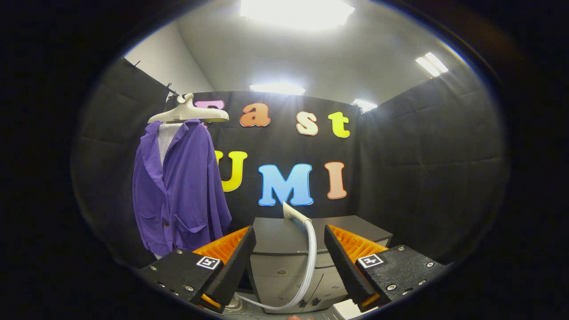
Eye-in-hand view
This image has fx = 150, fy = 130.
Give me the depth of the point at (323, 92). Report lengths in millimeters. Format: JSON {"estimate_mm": 2941}
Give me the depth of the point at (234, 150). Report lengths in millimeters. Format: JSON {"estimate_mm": 912}
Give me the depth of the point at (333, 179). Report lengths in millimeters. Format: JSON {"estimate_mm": 981}
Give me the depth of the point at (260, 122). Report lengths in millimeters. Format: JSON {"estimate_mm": 994}
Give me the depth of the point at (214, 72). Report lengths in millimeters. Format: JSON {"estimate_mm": 2228}
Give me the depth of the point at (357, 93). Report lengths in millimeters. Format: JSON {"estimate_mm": 2730}
